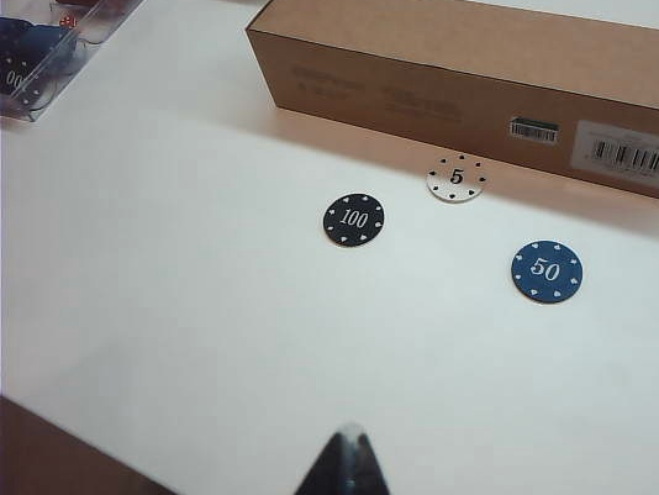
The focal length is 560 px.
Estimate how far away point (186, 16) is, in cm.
49.5
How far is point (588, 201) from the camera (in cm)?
33.7
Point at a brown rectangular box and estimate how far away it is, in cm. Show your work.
Position in the image: (494, 59)
Endpoints: (480, 155), (503, 8)
Apparent span = sqrt((503 - 480)^2 + (155 - 8)^2) = 149 px
Real span: about 9.0 cm
Distance from the camera = focal length * real span / apparent span = 560 * 9.0 / 149 = 33.8 cm
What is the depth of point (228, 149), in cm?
39.7
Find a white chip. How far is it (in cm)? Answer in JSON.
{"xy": [457, 179], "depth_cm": 35.8}
